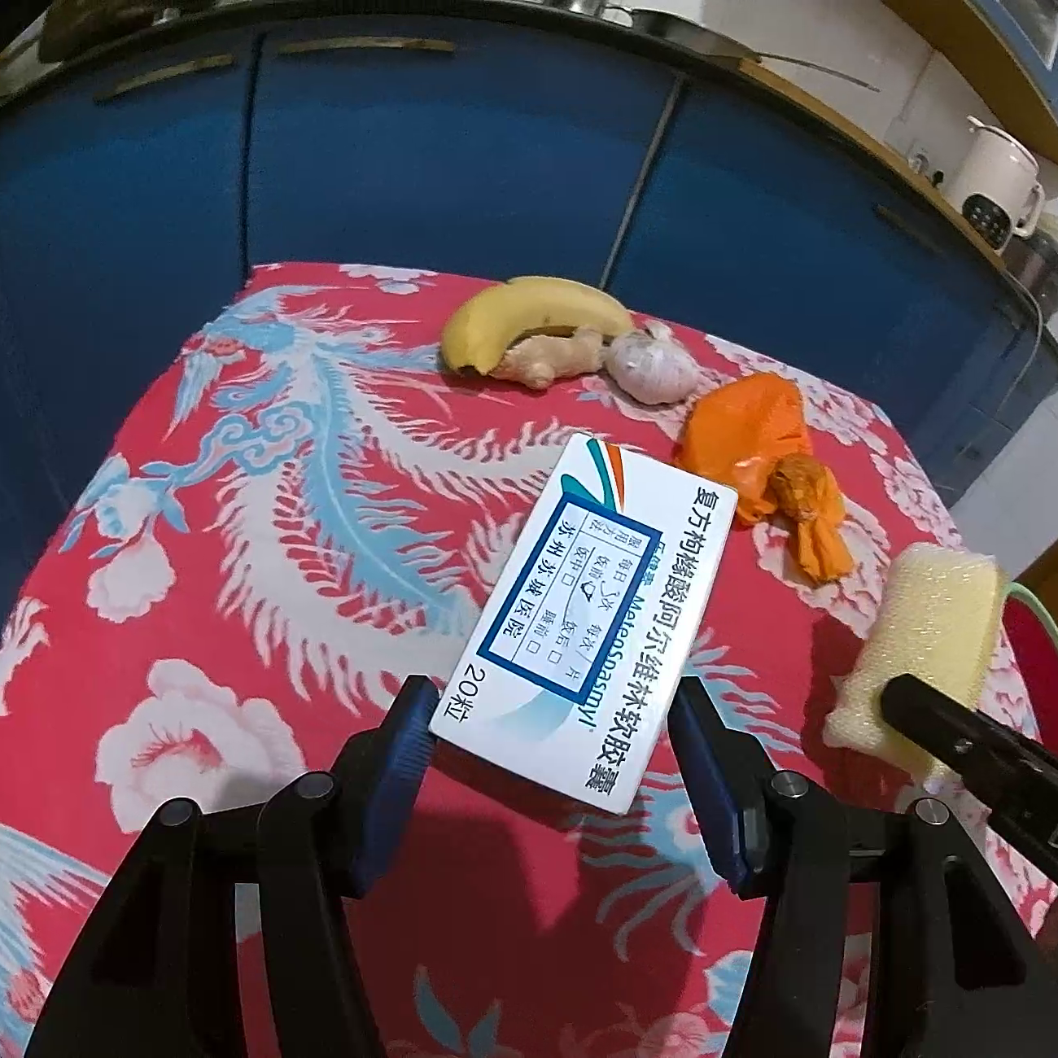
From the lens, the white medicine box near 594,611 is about 11.7 centimeters away.
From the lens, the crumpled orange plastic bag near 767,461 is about 22.7 centimeters away.
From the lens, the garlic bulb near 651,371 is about 25.7 centimeters away.
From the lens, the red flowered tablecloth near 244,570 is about 15.2 centimeters away.
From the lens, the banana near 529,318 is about 27.0 centimeters away.
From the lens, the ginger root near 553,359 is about 25.1 centimeters away.
